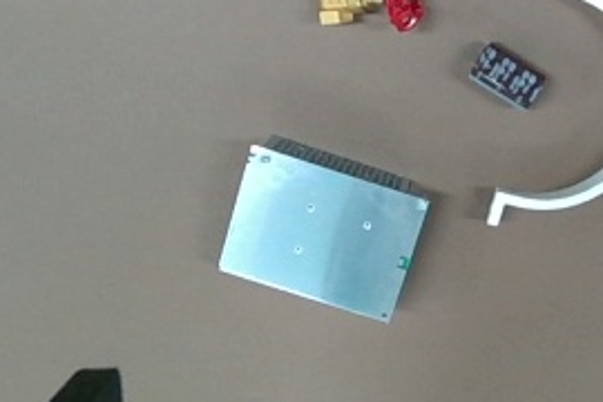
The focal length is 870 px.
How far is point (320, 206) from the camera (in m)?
0.609
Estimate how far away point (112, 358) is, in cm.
68.0
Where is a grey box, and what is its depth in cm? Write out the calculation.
Pixel: (327, 224)
Edge pixels: (237, 200), (412, 254)
Apparent size = √((412 − 237)² + (254 − 200)²) = 183 px
Real size ≈ 12.9 cm
Depth = focal length × real size ÷ apparent size = 870 × 12.9 ÷ 183 = 61.3 cm
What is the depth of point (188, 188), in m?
0.650
